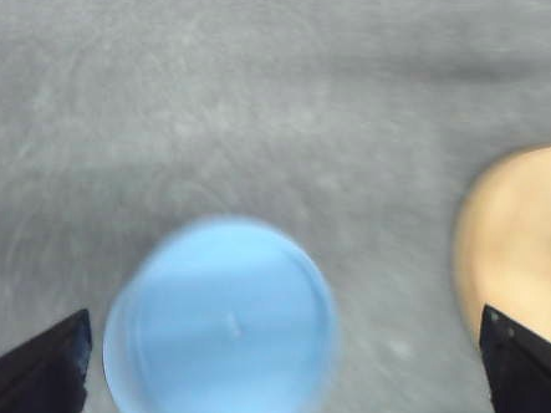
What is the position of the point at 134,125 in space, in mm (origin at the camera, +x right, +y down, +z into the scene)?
(-70, -41, 282)

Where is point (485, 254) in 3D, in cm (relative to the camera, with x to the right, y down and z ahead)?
(10.6, 2.4, 28.5)

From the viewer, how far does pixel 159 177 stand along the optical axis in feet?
0.91

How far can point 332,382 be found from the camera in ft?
0.87

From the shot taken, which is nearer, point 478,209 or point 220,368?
point 220,368

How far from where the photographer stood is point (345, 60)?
31.5 cm

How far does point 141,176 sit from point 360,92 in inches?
5.01

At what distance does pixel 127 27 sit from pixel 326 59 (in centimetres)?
10.8

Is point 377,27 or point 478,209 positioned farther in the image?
point 377,27

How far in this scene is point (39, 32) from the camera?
28.6cm

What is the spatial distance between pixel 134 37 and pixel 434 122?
169mm

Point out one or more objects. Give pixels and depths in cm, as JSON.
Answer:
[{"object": "apparently inverted cup", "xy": [220, 330], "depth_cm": 15.3}]

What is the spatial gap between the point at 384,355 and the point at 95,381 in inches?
5.23

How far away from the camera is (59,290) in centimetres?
25.5

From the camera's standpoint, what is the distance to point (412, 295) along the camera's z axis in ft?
0.93

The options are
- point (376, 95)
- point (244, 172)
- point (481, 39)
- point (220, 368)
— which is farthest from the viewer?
point (481, 39)

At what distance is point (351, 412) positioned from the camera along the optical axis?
264 millimetres

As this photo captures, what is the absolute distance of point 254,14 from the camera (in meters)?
0.31
